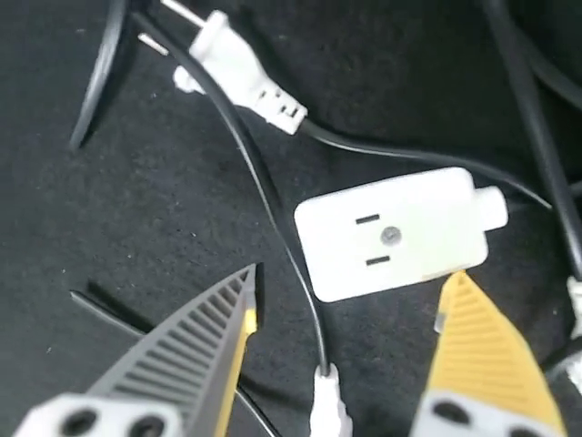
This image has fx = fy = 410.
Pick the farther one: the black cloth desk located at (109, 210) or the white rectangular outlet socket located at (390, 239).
The black cloth desk.
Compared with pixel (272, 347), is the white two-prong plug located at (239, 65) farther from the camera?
No.
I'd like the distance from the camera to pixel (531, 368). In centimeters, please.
8.0cm.
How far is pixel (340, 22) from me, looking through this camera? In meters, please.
0.122m.
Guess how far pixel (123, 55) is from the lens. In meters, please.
0.142m.
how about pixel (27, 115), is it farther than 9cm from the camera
Yes.
